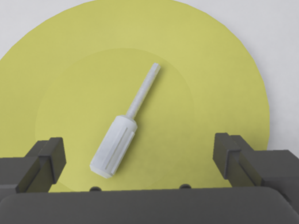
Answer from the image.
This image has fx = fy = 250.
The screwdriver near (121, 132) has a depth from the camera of 202 mm.
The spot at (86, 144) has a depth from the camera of 225 mm.
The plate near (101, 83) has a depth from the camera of 252 mm.
